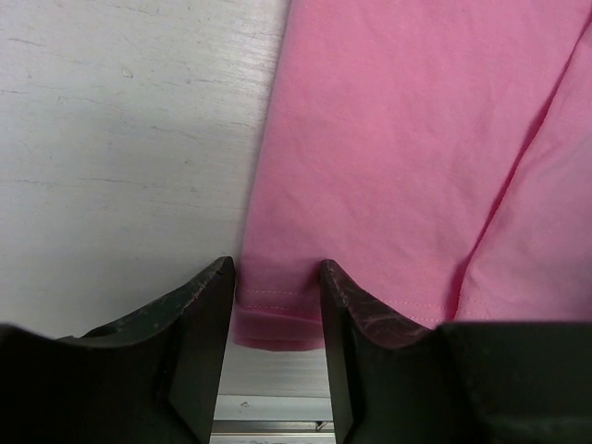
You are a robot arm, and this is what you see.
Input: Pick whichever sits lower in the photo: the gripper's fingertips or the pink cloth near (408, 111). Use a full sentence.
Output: The gripper's fingertips are lower in the photo.
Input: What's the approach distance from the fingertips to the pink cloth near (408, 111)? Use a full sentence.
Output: The fingertips would draw level with the pink cloth near (408, 111) after a forward move of 0.044 m.
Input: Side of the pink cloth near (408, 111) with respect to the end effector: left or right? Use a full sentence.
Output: With the gripper as reference, the pink cloth near (408, 111) sits to the right.
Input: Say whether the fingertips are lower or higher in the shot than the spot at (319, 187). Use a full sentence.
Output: The fingertips are lower in the shot.
